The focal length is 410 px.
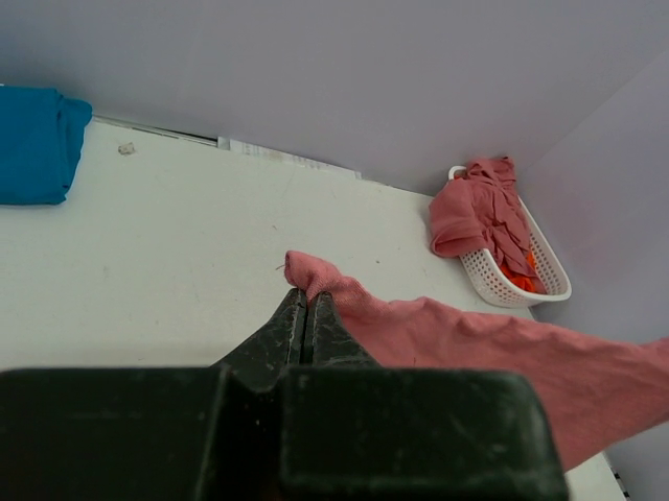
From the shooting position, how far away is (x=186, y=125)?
757 mm

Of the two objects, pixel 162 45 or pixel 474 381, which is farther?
pixel 162 45

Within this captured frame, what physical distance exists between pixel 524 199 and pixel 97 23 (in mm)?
959

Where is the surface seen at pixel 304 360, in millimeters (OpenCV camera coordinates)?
(-5, 23, 89)

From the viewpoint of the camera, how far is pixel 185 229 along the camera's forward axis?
619 mm

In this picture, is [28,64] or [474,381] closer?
[474,381]

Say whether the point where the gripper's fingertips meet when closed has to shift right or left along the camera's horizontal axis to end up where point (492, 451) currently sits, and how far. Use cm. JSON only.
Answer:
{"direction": "right", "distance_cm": 1.8}

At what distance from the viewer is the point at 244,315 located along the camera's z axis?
1.909 feet

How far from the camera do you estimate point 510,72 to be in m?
0.778

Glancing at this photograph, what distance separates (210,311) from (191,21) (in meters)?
0.427

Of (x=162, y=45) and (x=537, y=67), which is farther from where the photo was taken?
(x=537, y=67)

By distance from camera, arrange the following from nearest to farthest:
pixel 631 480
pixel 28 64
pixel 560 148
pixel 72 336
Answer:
pixel 72 336
pixel 28 64
pixel 631 480
pixel 560 148

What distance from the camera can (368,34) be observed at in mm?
668

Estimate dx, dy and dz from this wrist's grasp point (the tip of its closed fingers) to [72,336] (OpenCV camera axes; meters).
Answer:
(-0.286, 0.078, 0.316)

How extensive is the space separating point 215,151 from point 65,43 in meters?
0.265

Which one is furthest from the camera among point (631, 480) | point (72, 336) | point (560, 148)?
point (560, 148)

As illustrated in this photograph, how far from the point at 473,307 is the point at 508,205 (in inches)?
10.82

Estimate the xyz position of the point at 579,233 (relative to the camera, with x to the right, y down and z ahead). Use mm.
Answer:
(557, -47, 896)

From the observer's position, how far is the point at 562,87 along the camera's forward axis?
2.708 feet

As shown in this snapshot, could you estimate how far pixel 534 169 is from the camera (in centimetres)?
100.9

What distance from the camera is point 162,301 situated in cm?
53.9

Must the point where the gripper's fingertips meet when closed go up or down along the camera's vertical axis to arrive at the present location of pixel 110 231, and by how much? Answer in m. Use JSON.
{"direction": "up", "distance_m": 0.049}

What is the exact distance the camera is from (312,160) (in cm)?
88.0

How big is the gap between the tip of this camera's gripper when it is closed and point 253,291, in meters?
0.474

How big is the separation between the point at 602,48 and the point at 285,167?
641 millimetres

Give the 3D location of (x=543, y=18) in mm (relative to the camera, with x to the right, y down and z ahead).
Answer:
(371, -406, 696)

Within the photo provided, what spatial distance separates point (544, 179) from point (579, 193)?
0.326 feet
